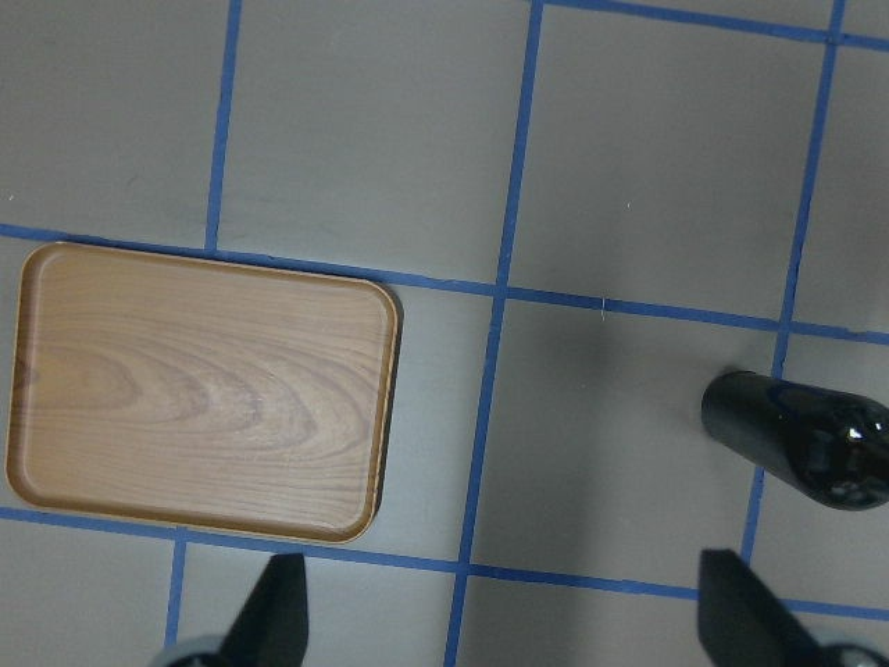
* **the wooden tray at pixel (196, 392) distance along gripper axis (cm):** 37.7
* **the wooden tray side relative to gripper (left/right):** left
